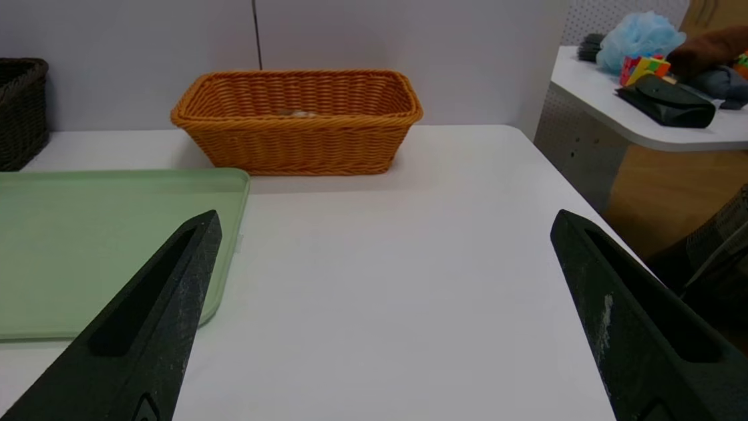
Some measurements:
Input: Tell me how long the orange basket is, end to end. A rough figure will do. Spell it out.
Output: Twenty-seven centimetres.
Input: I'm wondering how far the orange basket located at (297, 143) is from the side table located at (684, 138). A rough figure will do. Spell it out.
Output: Fifty-nine centimetres.
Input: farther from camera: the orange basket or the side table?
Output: The side table.
